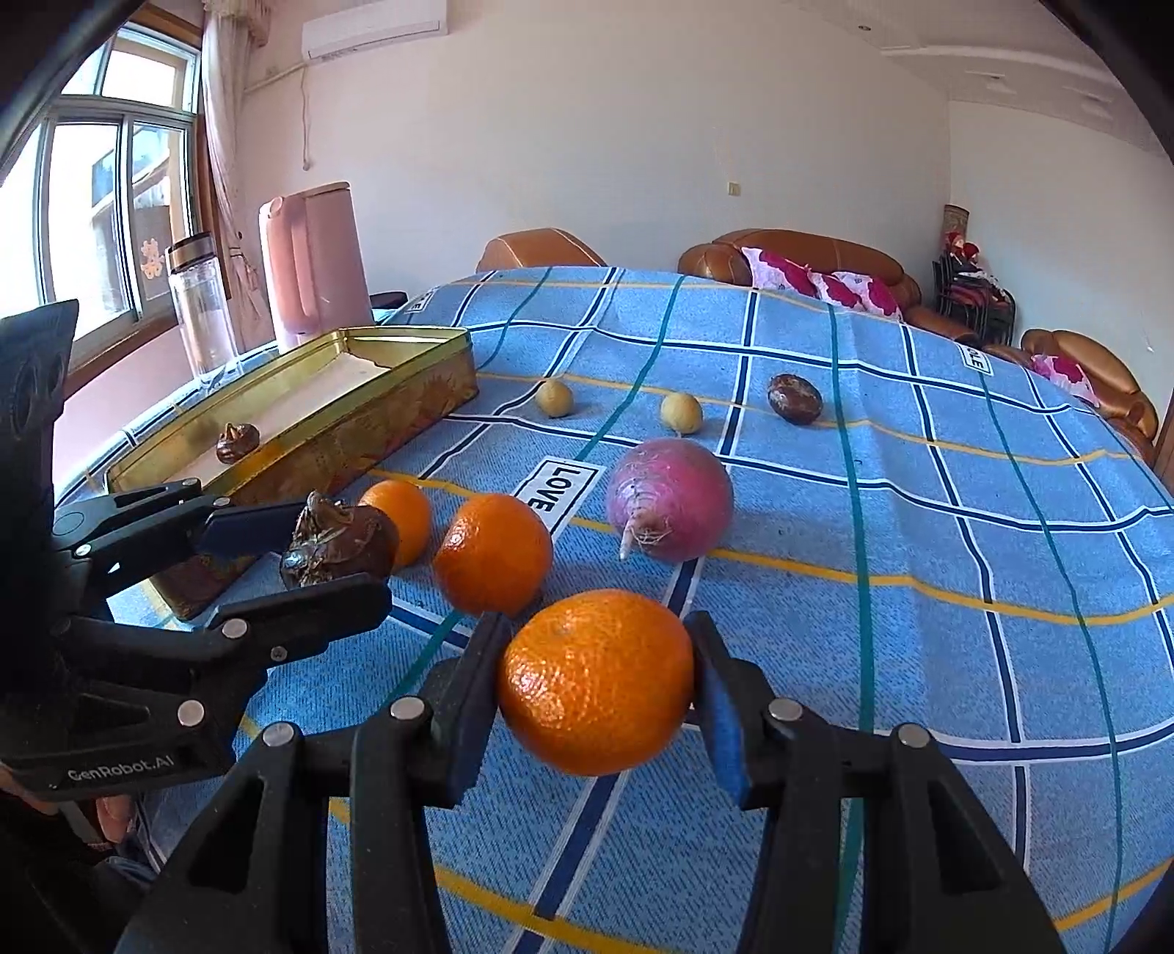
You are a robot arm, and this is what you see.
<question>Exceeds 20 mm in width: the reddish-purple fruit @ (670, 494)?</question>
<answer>yes</answer>
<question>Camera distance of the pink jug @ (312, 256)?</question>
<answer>37.9 cm</answer>
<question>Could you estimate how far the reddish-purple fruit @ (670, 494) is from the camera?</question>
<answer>16.2 cm</answer>
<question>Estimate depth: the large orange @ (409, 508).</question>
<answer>18.4 cm</answer>
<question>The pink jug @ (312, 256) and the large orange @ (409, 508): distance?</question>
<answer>41.8 cm</answer>
